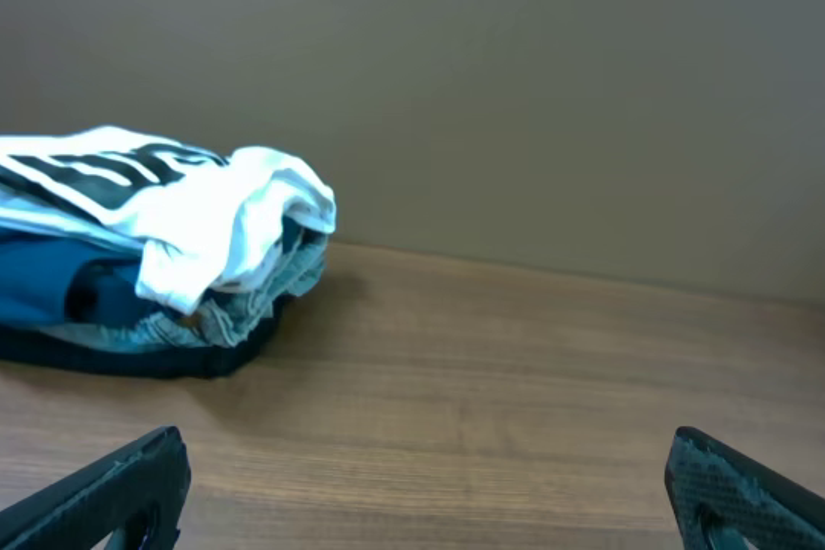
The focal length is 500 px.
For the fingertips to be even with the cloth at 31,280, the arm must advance 19.4 cm.
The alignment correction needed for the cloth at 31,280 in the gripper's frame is 24.2 cm to the left and 6.1 cm down.
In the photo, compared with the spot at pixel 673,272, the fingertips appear lower.
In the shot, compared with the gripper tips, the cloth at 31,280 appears higher.
